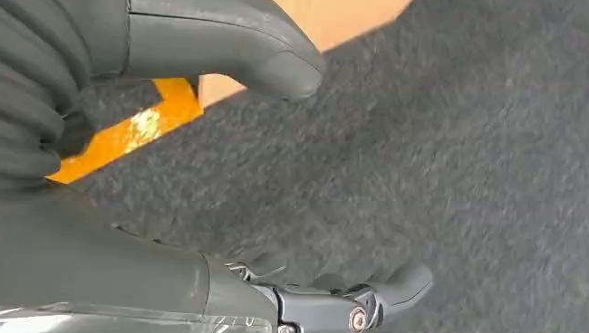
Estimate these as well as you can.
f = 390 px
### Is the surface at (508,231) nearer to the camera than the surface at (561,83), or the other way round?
The surface at (508,231)

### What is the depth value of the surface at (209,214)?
83.2 cm

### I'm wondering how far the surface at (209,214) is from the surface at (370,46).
57.4 cm

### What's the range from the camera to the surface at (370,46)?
99.6 cm

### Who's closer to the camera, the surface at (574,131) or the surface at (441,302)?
The surface at (441,302)

